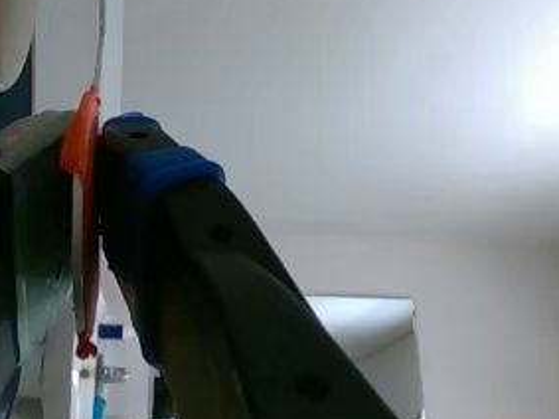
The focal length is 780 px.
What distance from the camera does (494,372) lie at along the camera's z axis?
2.86 m

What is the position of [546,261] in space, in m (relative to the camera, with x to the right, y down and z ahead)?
(0.962, 0.182, 3.018)

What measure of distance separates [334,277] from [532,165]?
844 mm

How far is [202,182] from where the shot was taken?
0.337ft

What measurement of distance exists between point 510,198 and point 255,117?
0.98 meters

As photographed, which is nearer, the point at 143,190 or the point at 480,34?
the point at 143,190

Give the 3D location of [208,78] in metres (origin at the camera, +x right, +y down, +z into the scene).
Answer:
(-0.174, -0.321, 1.868)

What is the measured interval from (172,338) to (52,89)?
189.5 centimetres

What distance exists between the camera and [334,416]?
0.217ft

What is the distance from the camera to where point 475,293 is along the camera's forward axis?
9.671 feet

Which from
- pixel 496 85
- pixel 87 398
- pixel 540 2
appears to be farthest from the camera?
pixel 87 398

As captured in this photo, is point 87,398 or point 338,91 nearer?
point 338,91

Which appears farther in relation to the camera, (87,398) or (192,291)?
(87,398)

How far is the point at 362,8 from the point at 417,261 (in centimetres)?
149.9

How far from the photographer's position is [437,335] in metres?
2.88

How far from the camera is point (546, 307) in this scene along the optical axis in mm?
2961

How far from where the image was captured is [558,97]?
6.527 feet

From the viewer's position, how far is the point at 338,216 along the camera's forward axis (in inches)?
108.50

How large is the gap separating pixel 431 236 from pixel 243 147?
39.58 inches

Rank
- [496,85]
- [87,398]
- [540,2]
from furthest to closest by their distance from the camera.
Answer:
[87,398], [496,85], [540,2]

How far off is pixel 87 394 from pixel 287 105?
119.3cm

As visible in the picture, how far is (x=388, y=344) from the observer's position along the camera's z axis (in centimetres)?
306.3

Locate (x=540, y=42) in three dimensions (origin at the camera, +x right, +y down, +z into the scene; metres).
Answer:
(0.568, -0.370, 1.757)
